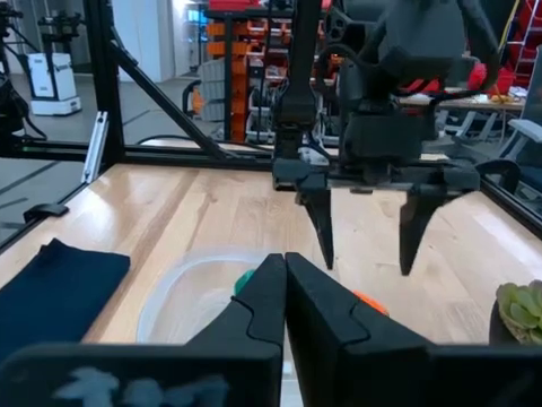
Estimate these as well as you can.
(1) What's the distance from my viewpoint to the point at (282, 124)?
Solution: 70.2 cm
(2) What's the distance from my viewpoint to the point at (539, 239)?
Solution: 53.9 cm
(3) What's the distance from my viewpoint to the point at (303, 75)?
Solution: 63.3 cm
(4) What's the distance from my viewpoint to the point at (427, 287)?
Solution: 42.0 cm
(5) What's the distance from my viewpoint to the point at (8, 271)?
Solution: 38.9 cm
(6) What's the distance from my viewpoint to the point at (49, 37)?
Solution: 329.7 cm
